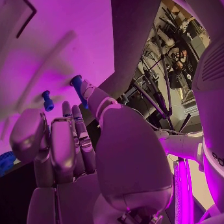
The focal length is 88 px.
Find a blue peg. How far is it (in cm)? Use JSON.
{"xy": [47, 100], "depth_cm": 10.4}
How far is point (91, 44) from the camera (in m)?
0.10
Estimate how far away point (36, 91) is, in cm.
9.6
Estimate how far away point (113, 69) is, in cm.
21.7
